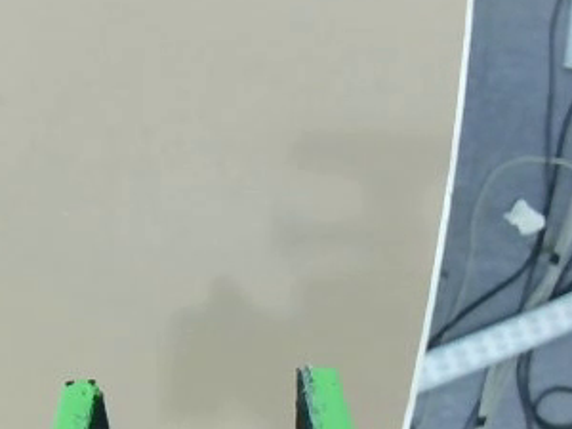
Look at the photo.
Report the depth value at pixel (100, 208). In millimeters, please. 285 millimeters
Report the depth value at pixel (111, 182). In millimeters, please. 285 millimeters
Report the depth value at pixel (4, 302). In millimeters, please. 286 millimeters
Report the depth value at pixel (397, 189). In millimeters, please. 289 millimeters
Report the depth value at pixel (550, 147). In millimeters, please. 1175 millimeters
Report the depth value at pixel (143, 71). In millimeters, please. 283 millimeters
